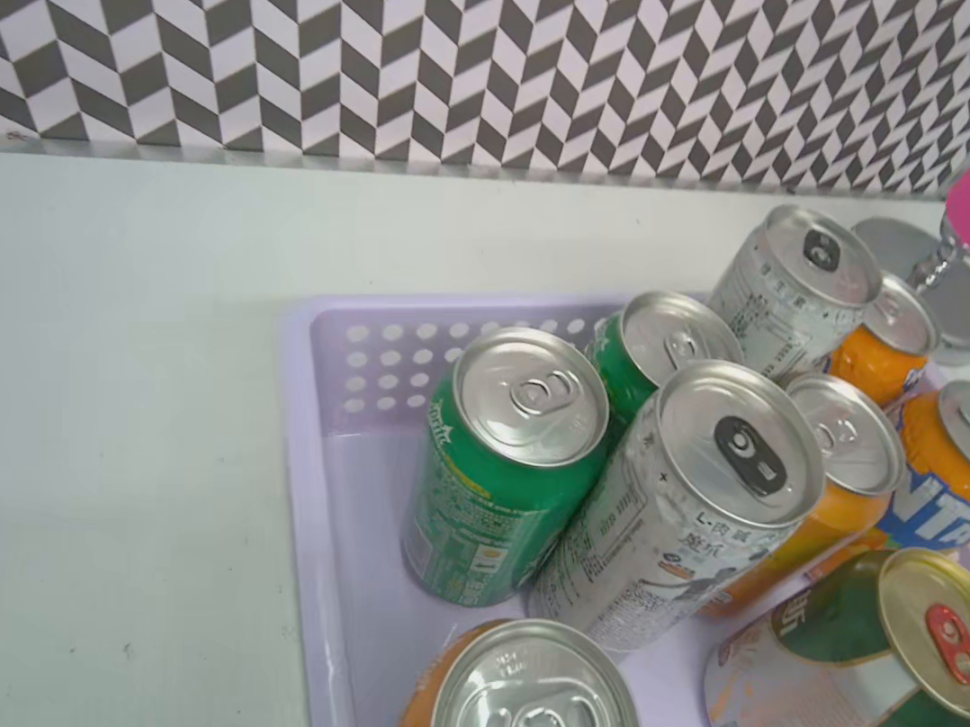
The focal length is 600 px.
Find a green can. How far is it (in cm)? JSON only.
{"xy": [511, 468], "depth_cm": 19.5}
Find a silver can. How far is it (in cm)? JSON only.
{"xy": [709, 487], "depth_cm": 17.7}
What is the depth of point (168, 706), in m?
0.23
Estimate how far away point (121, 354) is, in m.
0.30
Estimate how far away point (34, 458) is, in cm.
26.6
